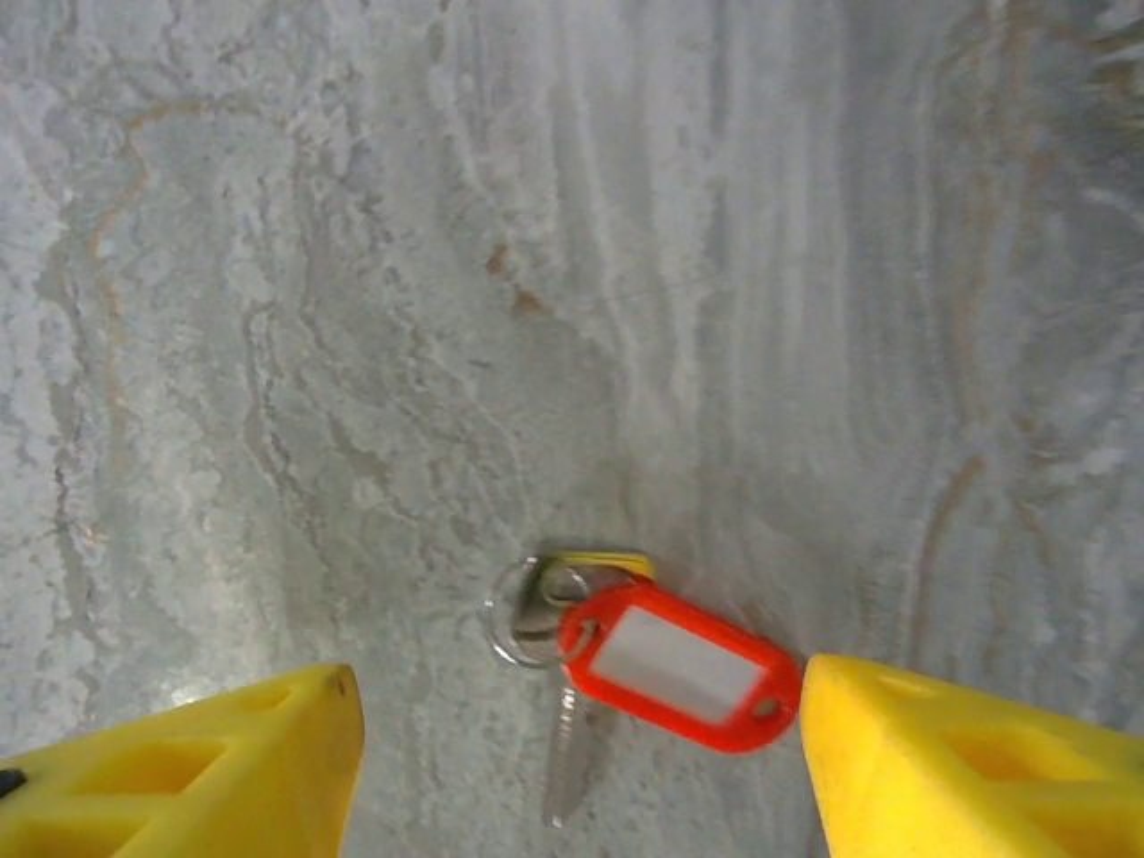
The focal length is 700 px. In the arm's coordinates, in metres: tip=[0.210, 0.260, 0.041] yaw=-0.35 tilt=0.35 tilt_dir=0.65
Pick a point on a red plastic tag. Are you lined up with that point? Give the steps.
Red plastic tag: pixel (662, 660)
Going straight down, the gripper lands at: (552, 618)
Gap right in the image ≈ 0.020 m
Gap up in the image ≈ -0.010 m
Image right, in the arm's axes = (cos(yaw), sin(yaw)) = (cos(-0.35), sin(-0.35)) = (0.939, -0.343)
Image up, in the arm's axes = (-sin(yaw), cos(yaw)) = (0.343, 0.939)
Move = gap right × image right + gap up × image up = 0.020 × (0.939, -0.343) + (-0.010) × (0.343, 0.939) = (0.015, -0.016) m
New position = tip + move = (0.210, 0.260) + (0.015, -0.016) = (0.225, 0.244) m
Distance to move = √(0.015² + (-0.016)²) = 0.022 m
Lined up (within 0.02 m)? 0.022 ≥ 0.02, so no
